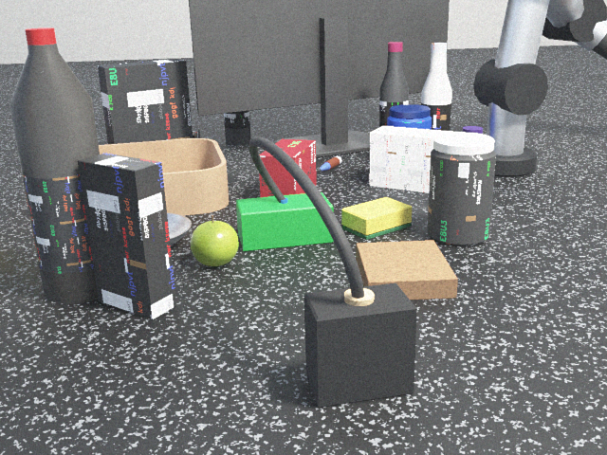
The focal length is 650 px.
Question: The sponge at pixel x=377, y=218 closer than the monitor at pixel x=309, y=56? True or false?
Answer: true

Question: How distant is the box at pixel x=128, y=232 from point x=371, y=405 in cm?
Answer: 32.0 cm

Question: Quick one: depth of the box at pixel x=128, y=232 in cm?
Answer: 70.5 cm

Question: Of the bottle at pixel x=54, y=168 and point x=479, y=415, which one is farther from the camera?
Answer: the bottle at pixel x=54, y=168

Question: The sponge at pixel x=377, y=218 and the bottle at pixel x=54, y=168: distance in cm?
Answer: 44.4 cm

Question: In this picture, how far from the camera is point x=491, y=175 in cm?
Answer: 88.1 cm

